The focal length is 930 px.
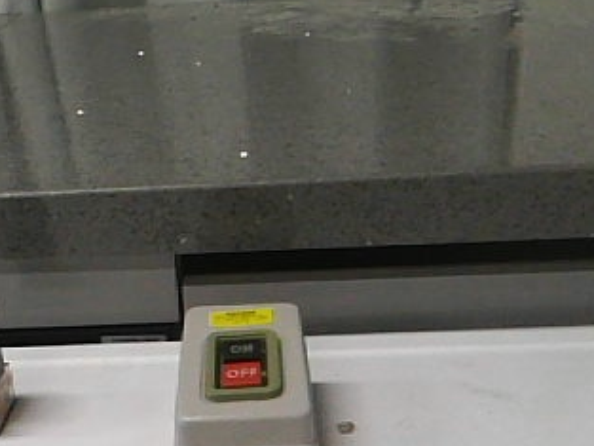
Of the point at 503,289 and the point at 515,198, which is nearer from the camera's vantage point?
the point at 515,198

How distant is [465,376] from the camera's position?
48.6 centimetres

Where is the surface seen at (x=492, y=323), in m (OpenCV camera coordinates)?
(0.107, 0.056, 0.535)

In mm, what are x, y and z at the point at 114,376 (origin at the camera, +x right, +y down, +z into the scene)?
(-97, 82, 490)

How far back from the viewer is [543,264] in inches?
20.65

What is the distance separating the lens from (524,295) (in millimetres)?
530

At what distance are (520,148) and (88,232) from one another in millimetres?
233

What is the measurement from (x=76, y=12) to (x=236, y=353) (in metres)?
0.71

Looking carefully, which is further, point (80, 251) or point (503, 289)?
point (503, 289)

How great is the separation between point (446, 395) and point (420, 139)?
152 mm

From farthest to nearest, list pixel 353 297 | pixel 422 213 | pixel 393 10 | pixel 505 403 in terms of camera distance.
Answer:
pixel 393 10 → pixel 353 297 → pixel 422 213 → pixel 505 403

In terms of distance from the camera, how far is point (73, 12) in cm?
102.3

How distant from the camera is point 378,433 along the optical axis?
44.1 cm

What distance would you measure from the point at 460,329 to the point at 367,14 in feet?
1.53

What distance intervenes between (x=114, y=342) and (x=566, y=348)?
244 millimetres

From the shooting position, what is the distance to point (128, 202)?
1.592ft

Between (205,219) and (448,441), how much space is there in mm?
164

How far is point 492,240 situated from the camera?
19.73 inches

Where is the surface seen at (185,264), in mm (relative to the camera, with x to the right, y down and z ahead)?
(-62, 23, 520)

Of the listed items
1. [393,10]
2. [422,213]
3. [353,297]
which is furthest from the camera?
[393,10]

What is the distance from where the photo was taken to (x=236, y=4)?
1021mm

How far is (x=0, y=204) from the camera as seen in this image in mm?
482

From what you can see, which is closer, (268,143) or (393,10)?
(268,143)
